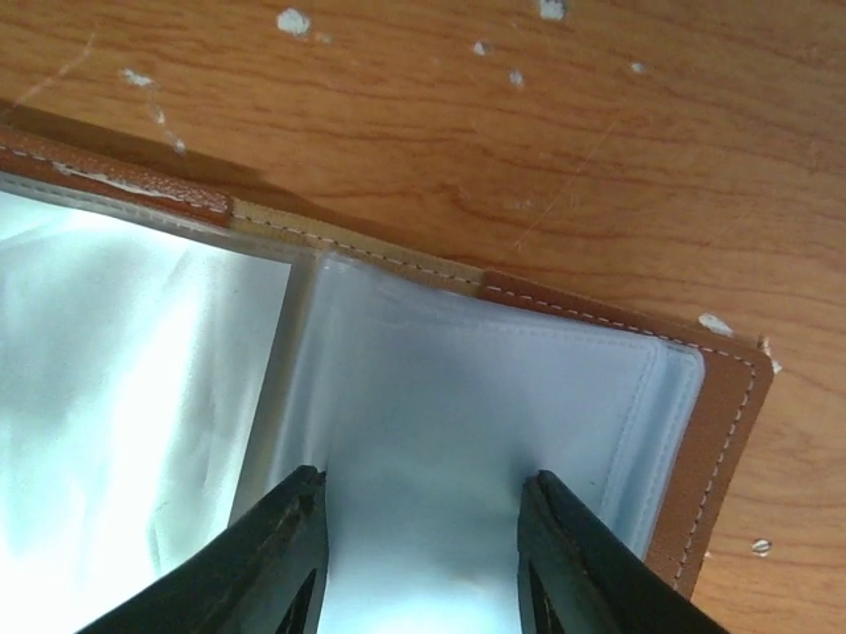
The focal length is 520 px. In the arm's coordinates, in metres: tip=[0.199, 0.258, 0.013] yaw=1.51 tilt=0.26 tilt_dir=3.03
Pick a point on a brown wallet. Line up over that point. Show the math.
Brown wallet: pixel (40, 165)
Spot straight below the gripper: (430, 490)
Gap right in the image ≈ -0.065 m
Gap up in the image ≈ 0.059 m
Image right, in the arm's axes = (cos(yaw), sin(yaw)) = (cos(1.51), sin(1.51)) = (0.061, 0.998)
Image up, in the arm's axes = (-sin(yaw), cos(yaw)) = (-0.998, 0.061)
Move = gap right × image right + gap up × image up = -0.065 × (0.061, 0.998) + 0.059 × (-0.998, 0.061) = (-0.063, -0.061) m
New position = tip + move = (0.199, 0.258) + (-0.063, -0.061) = (0.136, 0.197) m
Distance to move = √((-0.063)² + (-0.061)²) = 0.088 m
Already lined up (within 0.02 m)? 0.088 ≥ 0.02, so no
